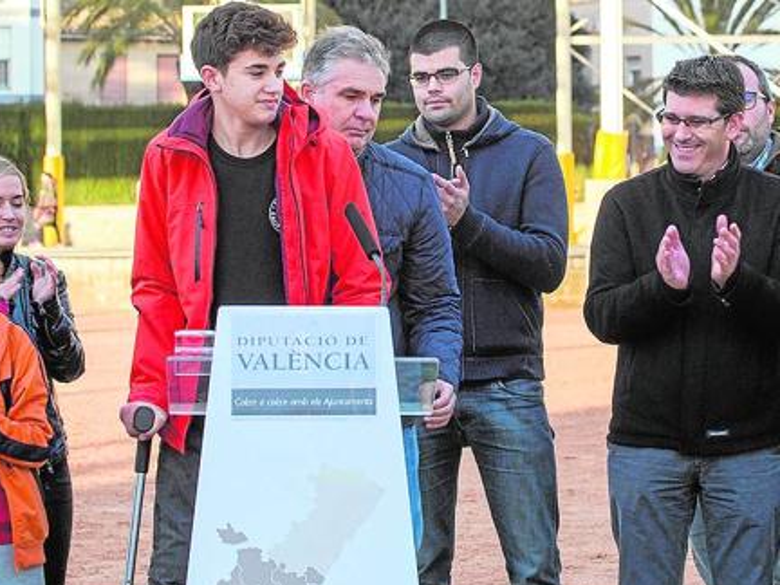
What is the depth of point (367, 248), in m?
8.37
